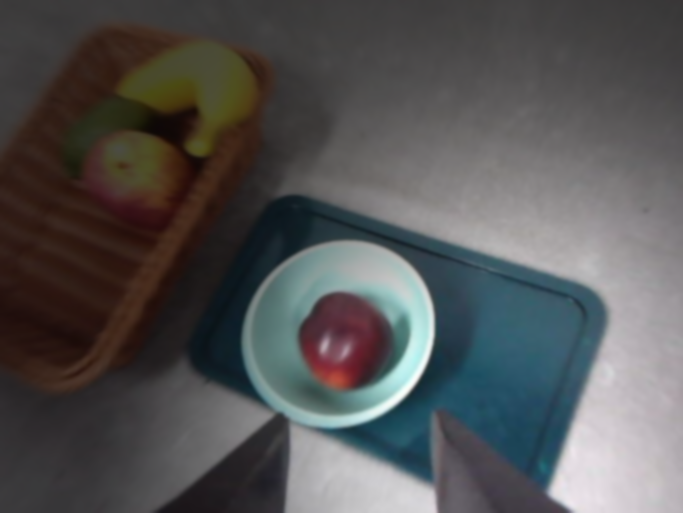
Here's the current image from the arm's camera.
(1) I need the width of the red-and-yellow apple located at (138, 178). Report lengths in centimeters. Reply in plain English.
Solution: Approximately 7.5 cm.
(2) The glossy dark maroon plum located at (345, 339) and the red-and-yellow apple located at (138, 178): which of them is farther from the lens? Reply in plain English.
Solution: The red-and-yellow apple, I'd say.
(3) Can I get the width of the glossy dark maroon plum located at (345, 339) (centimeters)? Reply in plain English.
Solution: Close to 5.6 cm.
